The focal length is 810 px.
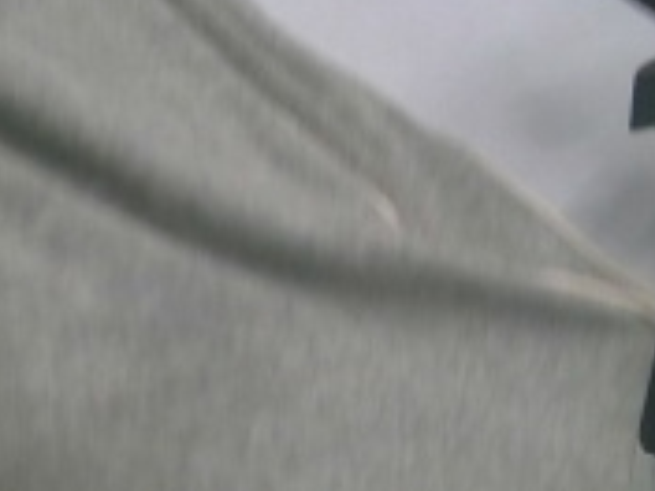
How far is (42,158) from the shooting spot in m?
0.198

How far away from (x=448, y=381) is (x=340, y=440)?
1.67 inches

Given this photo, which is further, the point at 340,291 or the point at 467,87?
the point at 467,87

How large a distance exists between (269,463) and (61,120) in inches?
4.02

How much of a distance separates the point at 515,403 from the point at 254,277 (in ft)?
0.257

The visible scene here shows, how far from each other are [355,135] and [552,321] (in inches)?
3.28

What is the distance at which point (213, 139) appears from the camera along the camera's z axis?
0.771 ft

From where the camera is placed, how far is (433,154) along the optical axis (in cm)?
29.0

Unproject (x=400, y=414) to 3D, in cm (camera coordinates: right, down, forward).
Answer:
(1.7, 4.2, 20.6)

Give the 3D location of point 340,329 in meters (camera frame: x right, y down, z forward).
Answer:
(0.003, 0.022, 0.216)

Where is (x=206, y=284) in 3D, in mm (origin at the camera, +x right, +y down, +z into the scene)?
(-31, 10, 203)

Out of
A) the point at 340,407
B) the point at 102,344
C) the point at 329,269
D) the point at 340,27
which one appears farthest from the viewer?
the point at 340,27

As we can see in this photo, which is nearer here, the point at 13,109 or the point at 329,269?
the point at 13,109

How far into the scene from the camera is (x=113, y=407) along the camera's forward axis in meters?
0.167

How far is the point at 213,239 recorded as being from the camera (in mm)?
213

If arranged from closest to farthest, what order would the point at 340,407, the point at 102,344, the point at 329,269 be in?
the point at 102,344, the point at 340,407, the point at 329,269

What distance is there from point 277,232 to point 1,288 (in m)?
0.083

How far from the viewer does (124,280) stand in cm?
18.9

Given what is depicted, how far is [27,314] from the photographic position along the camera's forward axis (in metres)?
0.168

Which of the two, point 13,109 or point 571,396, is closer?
point 13,109

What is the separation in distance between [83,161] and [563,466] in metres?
0.147

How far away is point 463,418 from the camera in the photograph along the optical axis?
21.6cm

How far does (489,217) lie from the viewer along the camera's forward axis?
0.281 m
